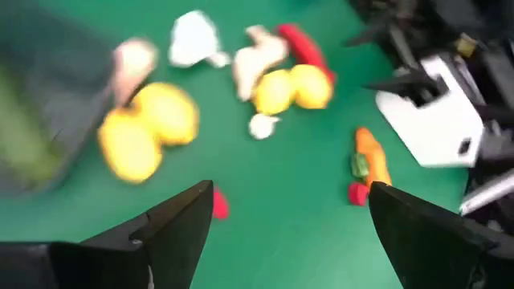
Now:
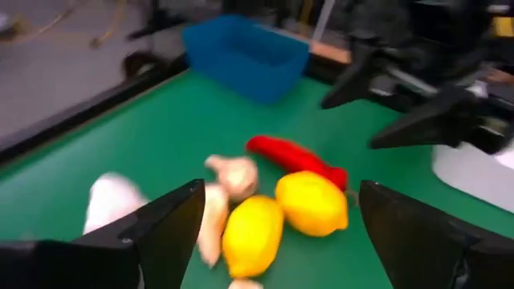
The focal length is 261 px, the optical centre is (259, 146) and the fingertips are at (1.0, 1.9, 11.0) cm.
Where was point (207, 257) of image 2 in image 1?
[242, 95]
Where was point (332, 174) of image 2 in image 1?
[329, 75]
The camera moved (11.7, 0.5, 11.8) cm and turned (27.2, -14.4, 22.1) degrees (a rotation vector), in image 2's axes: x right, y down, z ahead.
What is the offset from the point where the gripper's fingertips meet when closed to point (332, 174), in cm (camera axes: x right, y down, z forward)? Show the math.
In image 1: (329, 75)
Lens distortion: small
Corrected for the turn = (329, 75) rotated by (-27.2, 14.4, -22.1) degrees = (390, 162)
Disparity in x = 390 - 332 = 58 px
Pixels from centre = 390 - 259 = 131 px
Depth = (focal length * move right - pixels from centre * move ahead) / disparity = (261 * 11.7 - 131 * 11.8) / 58 = (3053.7 - 1545.8) / 58 = 1507.9 / 58 = 26.0 cm
Right of the camera = (x - centre x) * depth / focal length = (332 - 259) * 26.0 / 261 = 7.3 cm
Down from the camera = (y - centre y) * depth / focal length = (174 - 146) * 26.0 / 261 = 2.8 cm
Offset = (right, down, depth) - fingertips = (7.3, 2.8, 26.0) - (1.0, 1.9, 11.0) = (6.3, 0.9, 15.0) cm
Between the fingers? no
